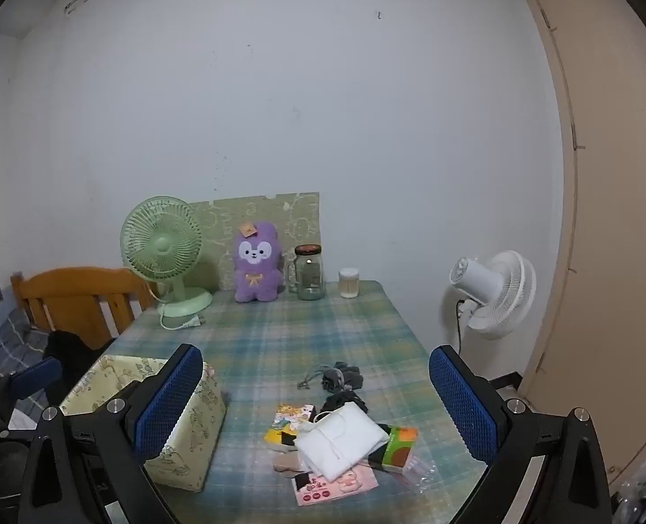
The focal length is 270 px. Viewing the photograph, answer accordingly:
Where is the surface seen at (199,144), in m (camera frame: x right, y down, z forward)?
(-0.360, -0.350, 0.694)

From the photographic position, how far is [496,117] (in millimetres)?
741

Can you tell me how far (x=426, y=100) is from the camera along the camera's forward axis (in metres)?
0.715

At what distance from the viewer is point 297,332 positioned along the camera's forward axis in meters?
0.581

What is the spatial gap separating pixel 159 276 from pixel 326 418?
0.532m

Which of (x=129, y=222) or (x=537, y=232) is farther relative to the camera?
(x=537, y=232)

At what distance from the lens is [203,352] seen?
50.5cm

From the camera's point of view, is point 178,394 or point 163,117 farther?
point 163,117

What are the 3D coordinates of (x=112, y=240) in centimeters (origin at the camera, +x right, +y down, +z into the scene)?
(-71.9, -8.1, 73.4)

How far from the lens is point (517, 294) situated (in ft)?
2.001

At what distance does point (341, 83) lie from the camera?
2.242 ft

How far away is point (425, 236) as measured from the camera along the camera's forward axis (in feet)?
2.769

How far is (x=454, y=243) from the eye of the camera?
86.0 centimetres

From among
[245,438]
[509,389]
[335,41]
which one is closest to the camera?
[245,438]

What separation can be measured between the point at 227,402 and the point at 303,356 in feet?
0.571

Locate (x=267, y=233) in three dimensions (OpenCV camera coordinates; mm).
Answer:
(-157, -81, 758)

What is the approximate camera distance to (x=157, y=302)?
0.736m

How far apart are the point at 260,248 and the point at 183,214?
0.764ft

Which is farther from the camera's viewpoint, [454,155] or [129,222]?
[454,155]

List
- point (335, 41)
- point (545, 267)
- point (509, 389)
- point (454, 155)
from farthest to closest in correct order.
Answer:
1. point (509, 389)
2. point (545, 267)
3. point (454, 155)
4. point (335, 41)

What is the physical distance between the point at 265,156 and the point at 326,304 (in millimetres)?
447

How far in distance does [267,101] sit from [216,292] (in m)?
0.601

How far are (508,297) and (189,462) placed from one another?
0.808 m
